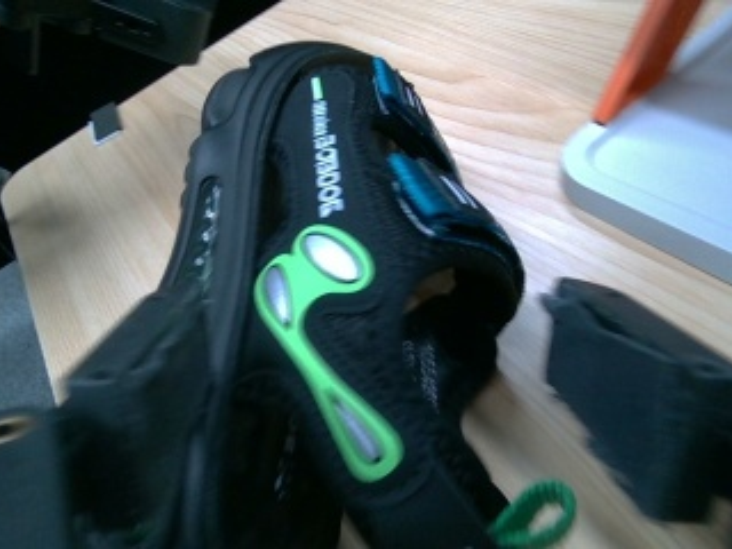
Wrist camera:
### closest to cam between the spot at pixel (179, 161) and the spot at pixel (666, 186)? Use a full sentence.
Of the spot at pixel (666, 186) and the spot at pixel (179, 161), the one nearer the lens is the spot at pixel (666, 186).

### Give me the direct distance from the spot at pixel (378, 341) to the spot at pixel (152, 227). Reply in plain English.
Straight-line distance, the spot at pixel (378, 341) to the spot at pixel (152, 227): 21.5 centimeters.

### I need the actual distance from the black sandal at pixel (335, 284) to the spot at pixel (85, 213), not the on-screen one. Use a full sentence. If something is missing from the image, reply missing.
distance from the black sandal at pixel (335, 284) to the spot at pixel (85, 213) is roughly 25.8 centimeters

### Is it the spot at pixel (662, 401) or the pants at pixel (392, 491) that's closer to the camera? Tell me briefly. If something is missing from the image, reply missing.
missing

